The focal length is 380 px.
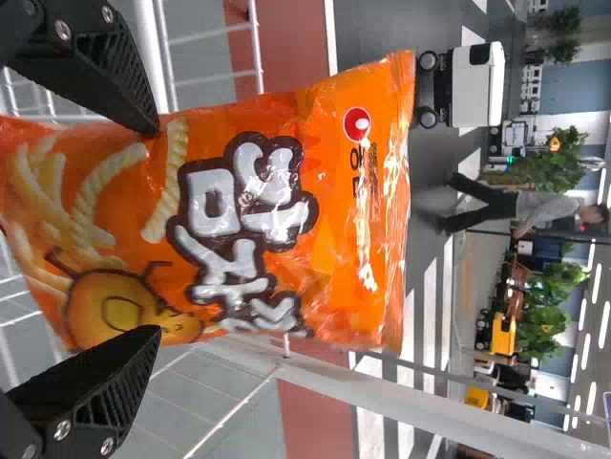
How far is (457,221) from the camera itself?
17.290 ft

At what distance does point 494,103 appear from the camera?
131.88 inches

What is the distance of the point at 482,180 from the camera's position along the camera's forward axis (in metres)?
6.949

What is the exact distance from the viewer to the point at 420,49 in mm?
3545
